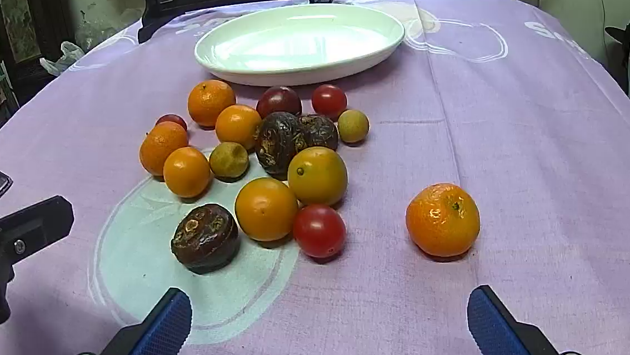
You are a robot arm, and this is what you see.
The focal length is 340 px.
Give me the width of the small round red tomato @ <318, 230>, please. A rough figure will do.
Probably around 1 inch.
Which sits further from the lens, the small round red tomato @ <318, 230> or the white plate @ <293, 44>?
The white plate is deeper.
